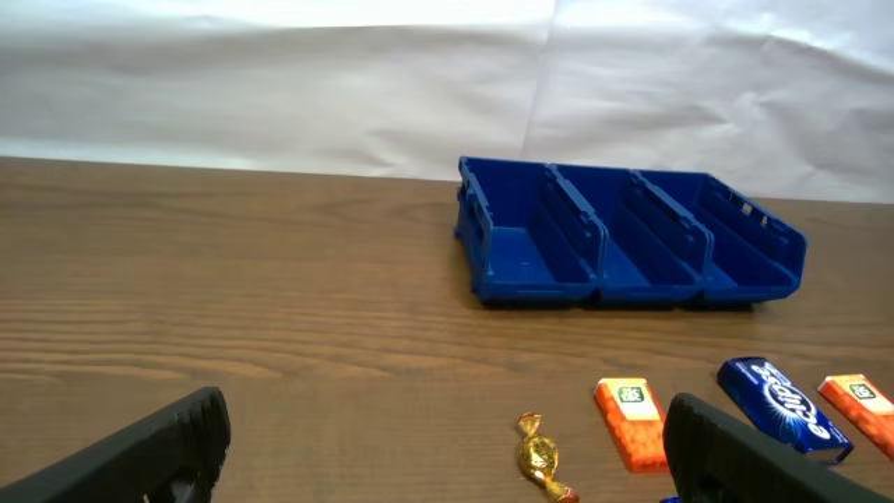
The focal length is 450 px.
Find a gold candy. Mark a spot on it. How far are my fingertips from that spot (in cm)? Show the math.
Where the fingertips would meet: at (438, 420), depth ≈ 9.6 cm
Gold candy: at (538, 453), depth ≈ 27.1 cm
Ahead = object depth − fingertip depth = 27.1 − 9.6 = 17.5 cm
Right of the fingertips ≈ 6.1 cm
Down from the fingertips ≈ 8.5 cm
Distance = √(ahead² + right² + down²) = √(17.5² + 6.1² + 8.5²) = 20.4 cm
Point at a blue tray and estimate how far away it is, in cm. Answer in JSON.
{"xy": [579, 232], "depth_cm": 39.9}
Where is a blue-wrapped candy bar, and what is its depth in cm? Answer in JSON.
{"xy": [771, 400], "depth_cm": 30.7}
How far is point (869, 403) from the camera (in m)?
0.325
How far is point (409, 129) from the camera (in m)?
0.573
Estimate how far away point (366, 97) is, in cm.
54.7
